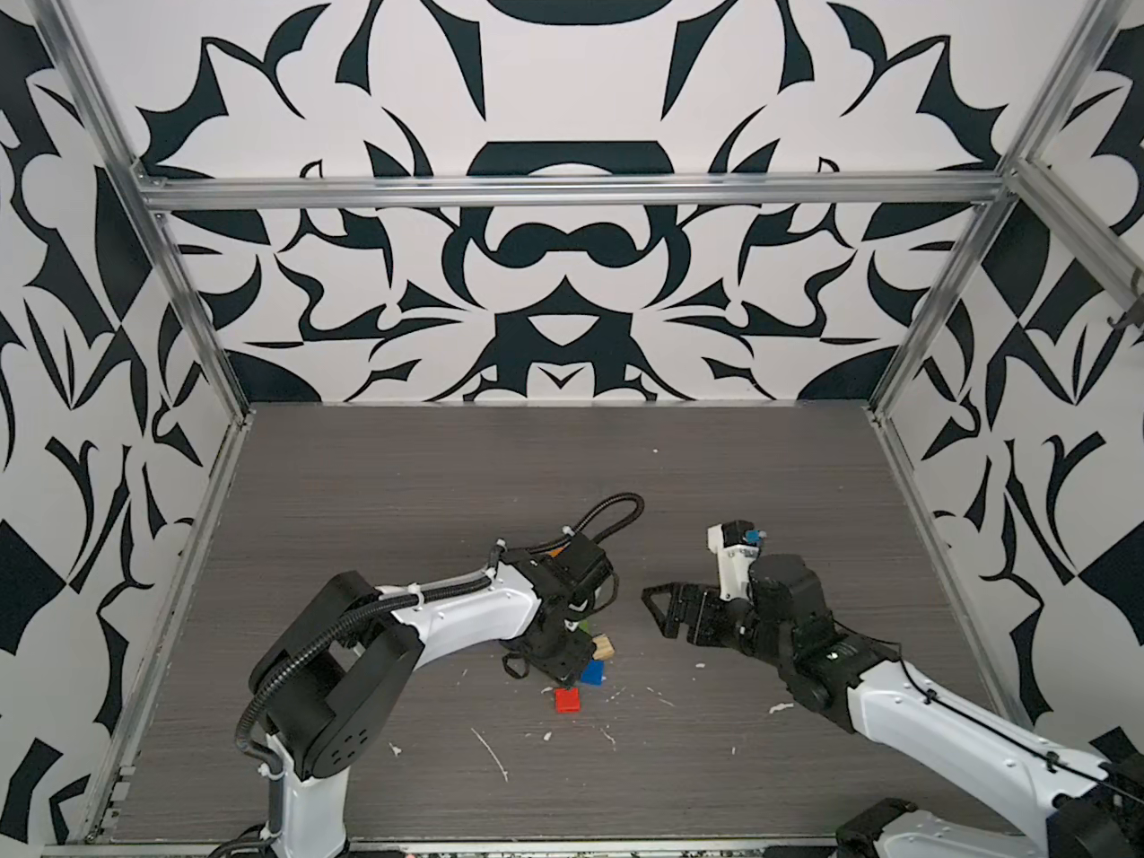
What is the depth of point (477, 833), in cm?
79.3
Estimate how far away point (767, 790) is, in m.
0.825
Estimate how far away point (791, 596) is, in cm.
65.2
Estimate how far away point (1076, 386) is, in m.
0.840
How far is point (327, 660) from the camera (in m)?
0.520
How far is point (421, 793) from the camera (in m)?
0.835
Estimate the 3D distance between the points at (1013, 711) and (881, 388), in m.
0.577
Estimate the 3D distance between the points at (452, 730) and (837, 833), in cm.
45.5
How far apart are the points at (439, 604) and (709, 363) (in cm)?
83.4
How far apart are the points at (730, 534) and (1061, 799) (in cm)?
38.8
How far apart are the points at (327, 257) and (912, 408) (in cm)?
104.2
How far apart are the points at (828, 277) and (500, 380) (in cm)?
57.0
